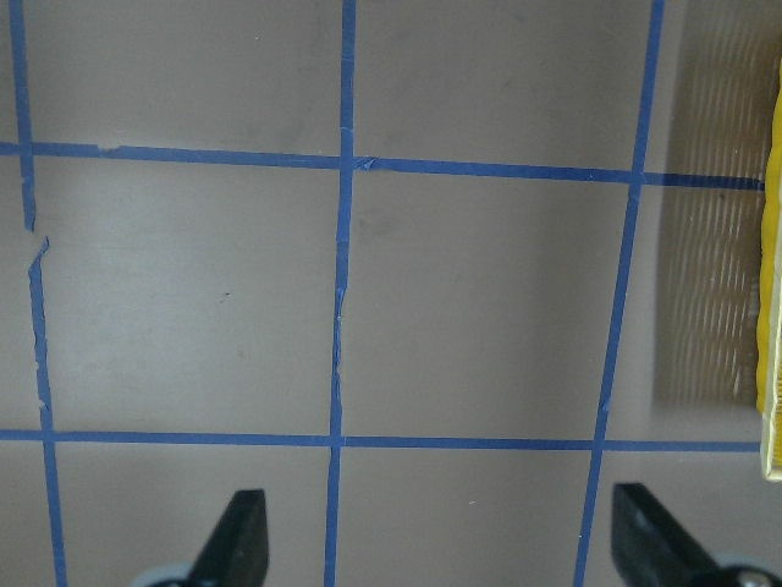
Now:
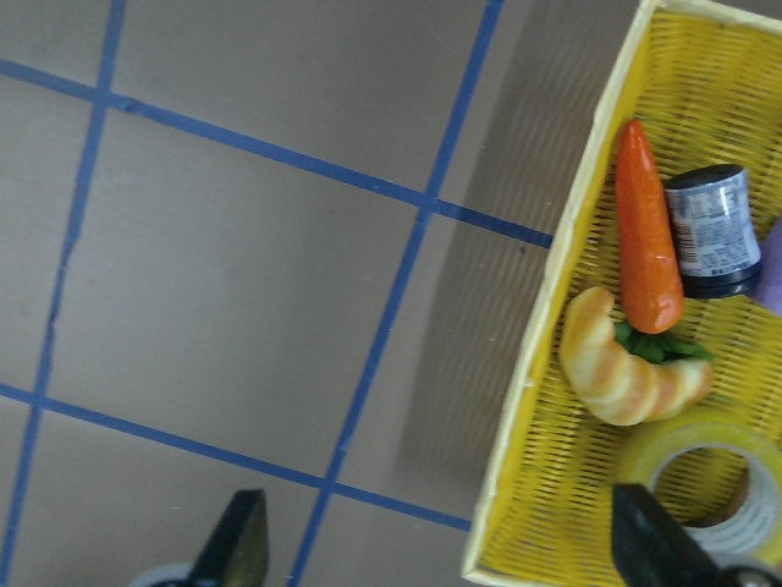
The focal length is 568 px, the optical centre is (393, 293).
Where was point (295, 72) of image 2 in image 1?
[506, 100]
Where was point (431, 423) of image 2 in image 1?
[675, 365]
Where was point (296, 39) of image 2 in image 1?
[502, 72]
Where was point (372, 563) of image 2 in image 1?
hidden
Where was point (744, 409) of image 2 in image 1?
out of view
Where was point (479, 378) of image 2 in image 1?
[708, 314]
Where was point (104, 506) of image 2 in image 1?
[406, 521]
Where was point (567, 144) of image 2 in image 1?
[740, 97]
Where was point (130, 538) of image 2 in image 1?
[432, 543]
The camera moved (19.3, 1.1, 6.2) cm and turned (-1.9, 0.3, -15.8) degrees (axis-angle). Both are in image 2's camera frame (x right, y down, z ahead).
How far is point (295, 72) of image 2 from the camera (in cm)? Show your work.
In image 1: (506, 100)
Lens distortion: small
Corrected for the turn = (506, 100) rotated by (1.9, -0.3, 15.8) degrees = (555, 117)
Disparity in x = 555 - 295 = 260 px
Pixels from centre = 555 - 393 = 162 px
Depth = (focal length × move right - pixels from centre × move ahead) / disparity = (568 × 19.3 - 162 × 6.2) / 260 = (10962.4 - 1004.4) / 260 = 9958 / 260 = 38.3 cm
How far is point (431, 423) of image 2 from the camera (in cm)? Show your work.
In image 1: (675, 365)
Lens distortion: small
Corrected for the turn = (675, 365) rotated by (1.9, -0.3, 15.8) degrees = (642, 419)
Disparity in x = 642 - 431 = 211 px
Pixels from centre = 642 - 393 = 249 px
Depth = (focal length × move right - pixels from centre × move ahead) / disparity = (568 × 19.3 - 249 × 6.2) / 211 = (10962.4 - 1543.8) / 211 = 9418.6 / 211 = 44.6 cm
